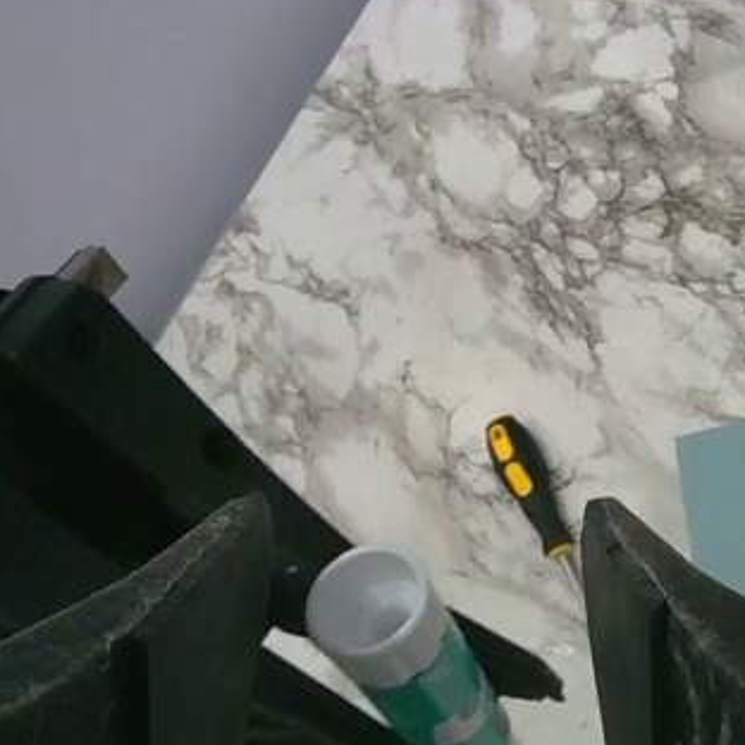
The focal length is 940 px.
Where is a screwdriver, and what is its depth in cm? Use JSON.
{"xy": [514, 450], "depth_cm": 50.3}
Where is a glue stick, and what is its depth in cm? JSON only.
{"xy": [376, 617], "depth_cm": 15.3}
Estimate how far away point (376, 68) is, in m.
0.70
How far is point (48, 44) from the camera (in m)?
0.65
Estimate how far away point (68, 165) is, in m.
0.70
